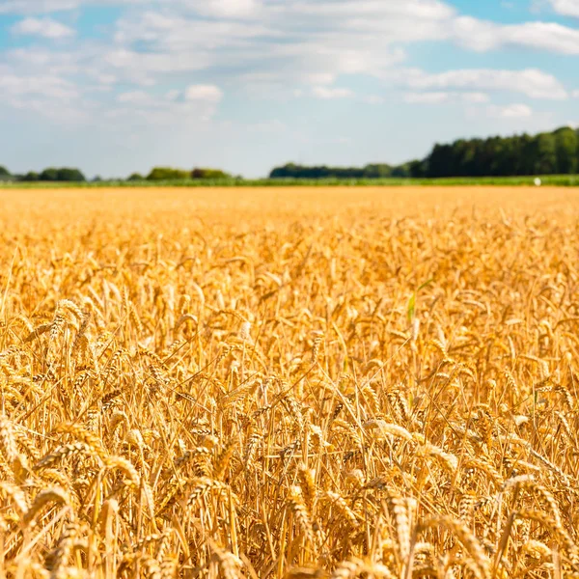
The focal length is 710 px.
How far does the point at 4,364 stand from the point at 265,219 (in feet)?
42.4

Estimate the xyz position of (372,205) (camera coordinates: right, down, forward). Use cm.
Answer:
(267, -270, 2267)

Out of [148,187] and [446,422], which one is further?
[148,187]

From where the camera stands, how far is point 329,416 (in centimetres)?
253

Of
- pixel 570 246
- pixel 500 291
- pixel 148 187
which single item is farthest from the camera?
pixel 148 187

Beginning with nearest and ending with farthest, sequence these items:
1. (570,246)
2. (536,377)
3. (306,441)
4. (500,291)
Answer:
(306,441)
(536,377)
(500,291)
(570,246)

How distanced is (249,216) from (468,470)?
47.6ft

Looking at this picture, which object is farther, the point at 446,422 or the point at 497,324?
the point at 497,324

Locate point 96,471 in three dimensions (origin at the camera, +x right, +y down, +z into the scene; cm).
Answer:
(-55, 52, 202)

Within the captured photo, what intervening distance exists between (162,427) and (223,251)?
19.0 ft

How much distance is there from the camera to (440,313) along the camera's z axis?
4957 millimetres

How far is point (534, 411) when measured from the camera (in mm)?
2518

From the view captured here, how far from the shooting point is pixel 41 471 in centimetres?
174

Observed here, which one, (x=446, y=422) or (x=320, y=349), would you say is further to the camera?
(x=320, y=349)

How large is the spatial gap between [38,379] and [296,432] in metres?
0.94

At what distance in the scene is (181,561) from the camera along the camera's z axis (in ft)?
6.67

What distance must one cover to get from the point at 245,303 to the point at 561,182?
250 feet

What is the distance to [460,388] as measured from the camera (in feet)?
8.68

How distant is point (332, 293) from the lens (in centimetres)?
572

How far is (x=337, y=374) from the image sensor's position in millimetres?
3768

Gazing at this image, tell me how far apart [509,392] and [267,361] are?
1229mm

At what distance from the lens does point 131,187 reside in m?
71.8

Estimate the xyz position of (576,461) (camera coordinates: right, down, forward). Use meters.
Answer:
(1.07, 0.64, 2.63)
